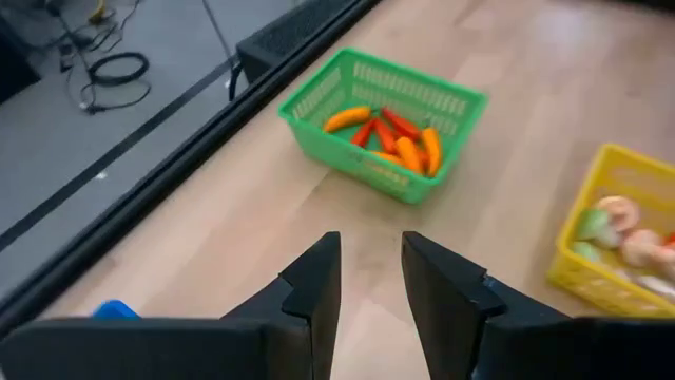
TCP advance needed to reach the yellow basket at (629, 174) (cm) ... 15.4
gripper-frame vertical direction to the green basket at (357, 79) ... up
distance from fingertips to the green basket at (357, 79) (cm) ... 28.3
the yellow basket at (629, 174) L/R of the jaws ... right
